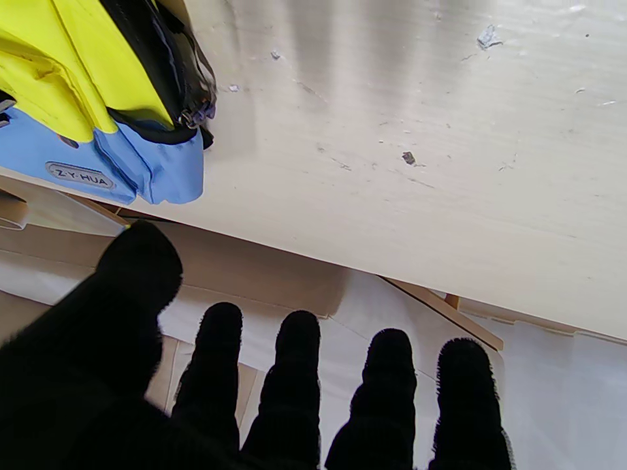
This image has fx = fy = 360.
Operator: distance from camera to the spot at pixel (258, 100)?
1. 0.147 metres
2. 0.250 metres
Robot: 2.
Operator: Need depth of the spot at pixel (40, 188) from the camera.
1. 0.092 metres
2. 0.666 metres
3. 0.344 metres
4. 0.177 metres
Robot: 2.
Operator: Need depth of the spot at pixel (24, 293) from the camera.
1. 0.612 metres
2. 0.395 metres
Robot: 1.
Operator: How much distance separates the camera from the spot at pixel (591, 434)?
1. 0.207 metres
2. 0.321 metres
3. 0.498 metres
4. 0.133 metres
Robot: 3.
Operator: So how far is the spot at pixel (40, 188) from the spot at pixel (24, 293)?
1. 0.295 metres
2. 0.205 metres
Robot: 2.
